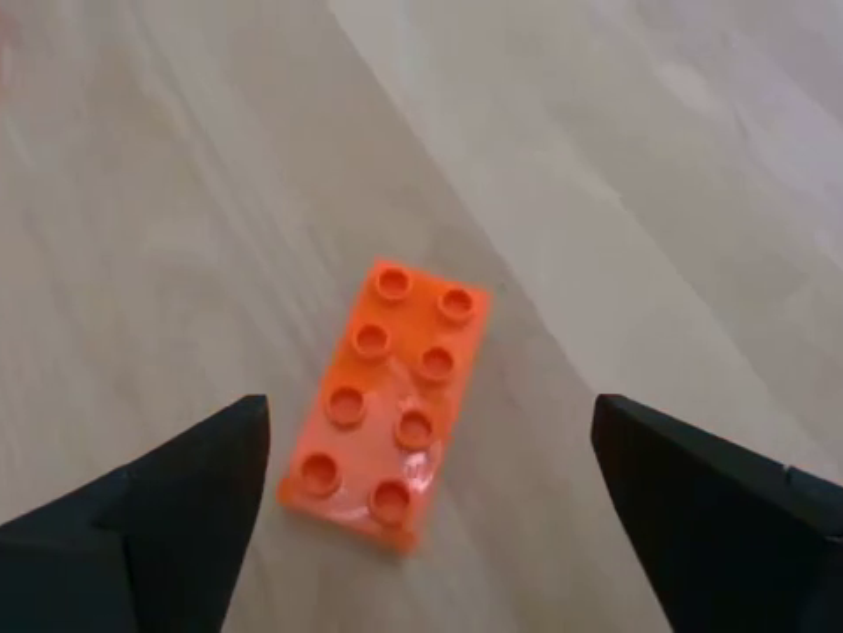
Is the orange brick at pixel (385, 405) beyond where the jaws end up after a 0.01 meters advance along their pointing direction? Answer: Yes
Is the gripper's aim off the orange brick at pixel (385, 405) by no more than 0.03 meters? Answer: Yes
